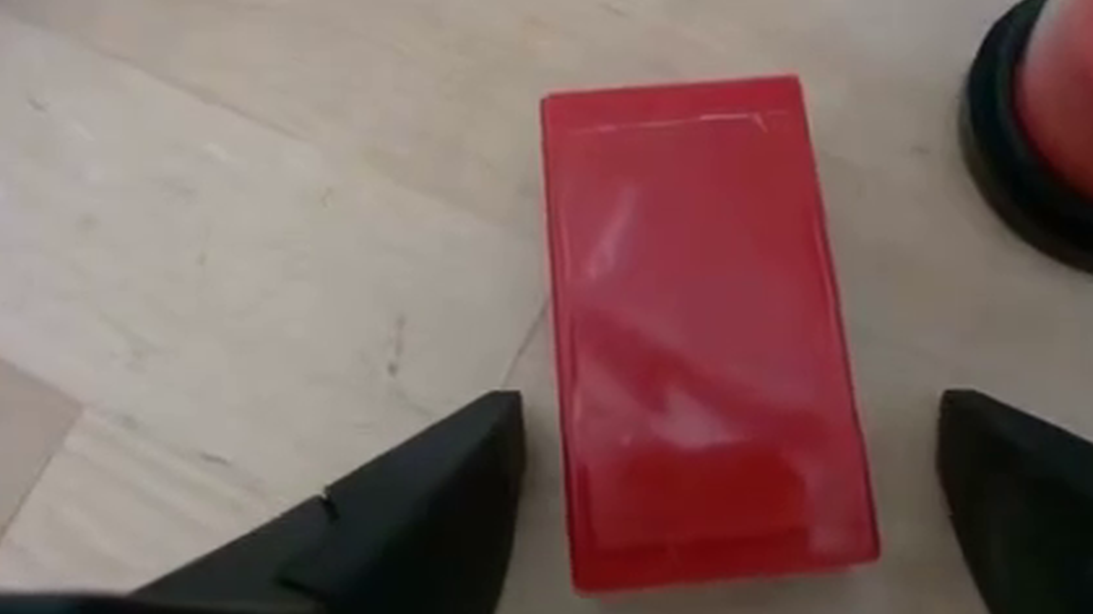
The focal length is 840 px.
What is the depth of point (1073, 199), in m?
0.110
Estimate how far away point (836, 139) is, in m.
0.126
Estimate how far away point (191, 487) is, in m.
0.113
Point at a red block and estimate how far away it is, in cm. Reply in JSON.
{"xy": [698, 329], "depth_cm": 9.7}
